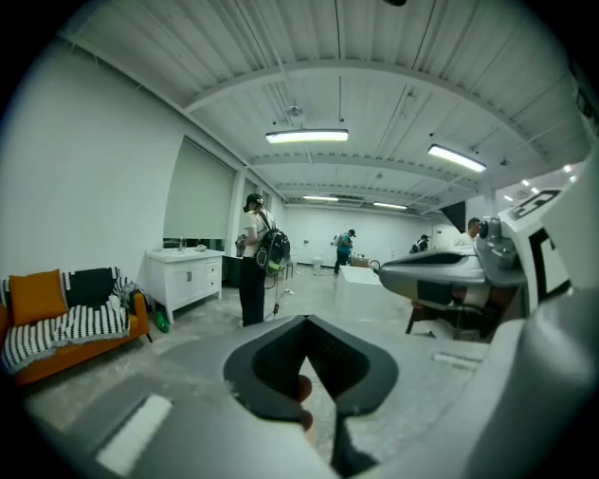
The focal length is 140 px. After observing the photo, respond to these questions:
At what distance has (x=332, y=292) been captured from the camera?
2926mm

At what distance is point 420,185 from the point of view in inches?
112.36

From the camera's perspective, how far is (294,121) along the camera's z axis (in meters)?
1.49

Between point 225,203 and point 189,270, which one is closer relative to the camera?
point 189,270

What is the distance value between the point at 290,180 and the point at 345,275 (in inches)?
120.53

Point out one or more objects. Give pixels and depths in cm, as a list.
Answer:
- people (256, 272): 133.9 cm

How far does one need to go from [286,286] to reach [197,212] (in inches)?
90.14

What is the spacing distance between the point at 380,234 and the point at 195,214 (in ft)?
16.79

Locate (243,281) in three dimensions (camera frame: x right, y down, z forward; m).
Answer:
(-0.566, 0.417, 1.343)

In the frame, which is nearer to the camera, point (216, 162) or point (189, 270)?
point (189, 270)

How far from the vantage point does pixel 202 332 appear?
1.18 m

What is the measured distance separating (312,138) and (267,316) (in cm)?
247.6

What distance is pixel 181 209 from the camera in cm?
180.0

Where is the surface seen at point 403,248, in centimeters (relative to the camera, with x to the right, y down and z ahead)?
(363.7, 31.7, 434.8)

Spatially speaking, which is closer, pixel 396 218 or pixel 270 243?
pixel 270 243

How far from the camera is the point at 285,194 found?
4.79 meters

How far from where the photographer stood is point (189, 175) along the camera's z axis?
6.014 ft

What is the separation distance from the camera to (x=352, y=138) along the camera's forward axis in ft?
6.36
